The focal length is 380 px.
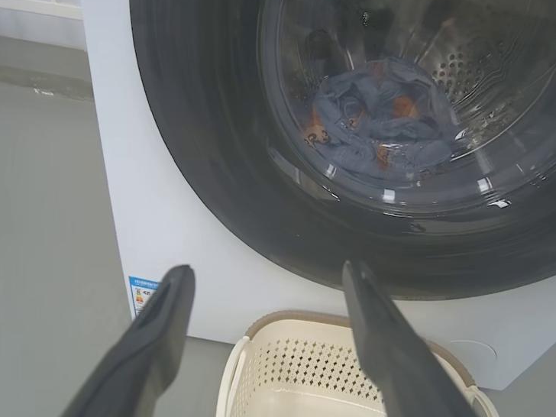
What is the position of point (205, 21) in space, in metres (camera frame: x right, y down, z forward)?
(-0.054, -0.138, 0.274)

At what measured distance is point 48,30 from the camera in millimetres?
1071

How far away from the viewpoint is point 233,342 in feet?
1.799

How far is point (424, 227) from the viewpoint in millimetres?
368

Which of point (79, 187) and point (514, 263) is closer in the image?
point (514, 263)

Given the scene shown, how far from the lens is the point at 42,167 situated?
0.831 m

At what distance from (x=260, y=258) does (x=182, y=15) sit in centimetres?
26.6

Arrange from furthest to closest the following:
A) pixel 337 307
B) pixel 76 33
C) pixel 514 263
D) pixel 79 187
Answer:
1. pixel 76 33
2. pixel 79 187
3. pixel 337 307
4. pixel 514 263

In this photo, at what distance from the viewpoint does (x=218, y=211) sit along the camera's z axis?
356 mm

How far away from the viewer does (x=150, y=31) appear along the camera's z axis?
270 millimetres

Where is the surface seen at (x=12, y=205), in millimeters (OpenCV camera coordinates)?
(-523, -6, 729)

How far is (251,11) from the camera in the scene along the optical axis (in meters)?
0.284

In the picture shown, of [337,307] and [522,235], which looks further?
[337,307]

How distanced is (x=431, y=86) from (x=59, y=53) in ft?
3.645

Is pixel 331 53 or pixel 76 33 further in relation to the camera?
pixel 76 33

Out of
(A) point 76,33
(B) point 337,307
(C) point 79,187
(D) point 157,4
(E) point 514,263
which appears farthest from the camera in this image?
(A) point 76,33

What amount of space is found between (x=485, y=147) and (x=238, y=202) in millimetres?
262

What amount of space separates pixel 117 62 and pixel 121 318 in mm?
403

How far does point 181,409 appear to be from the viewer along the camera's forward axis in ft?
1.584

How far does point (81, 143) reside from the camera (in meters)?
0.920

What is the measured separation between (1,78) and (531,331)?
1362mm

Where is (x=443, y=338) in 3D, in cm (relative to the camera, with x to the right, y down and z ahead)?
(21.7, 17.2, 48.7)

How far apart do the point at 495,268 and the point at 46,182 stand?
2.741 ft
